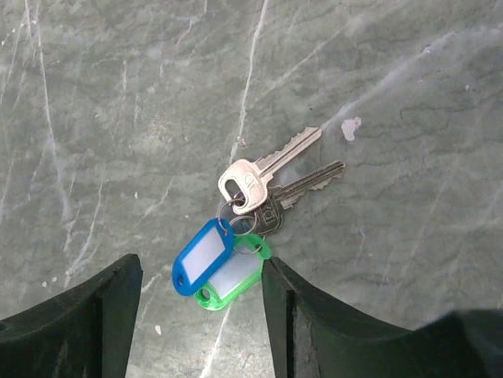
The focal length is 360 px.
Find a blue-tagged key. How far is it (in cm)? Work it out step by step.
Pixel: (209, 249)
Endpoints: (188, 244), (217, 269)
Size in the image = sqrt((217 - 188)^2 + (269 - 244)^2) = 38 px
Actual size: about 2.0 cm
Distance from the camera = focal length * actual size / size in the image = 360 * 2.0 / 38 = 18.9 cm
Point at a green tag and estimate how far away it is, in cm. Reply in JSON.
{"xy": [239, 272], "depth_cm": 17.5}
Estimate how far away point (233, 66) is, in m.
0.172
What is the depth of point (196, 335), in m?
0.189
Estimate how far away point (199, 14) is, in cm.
17.9
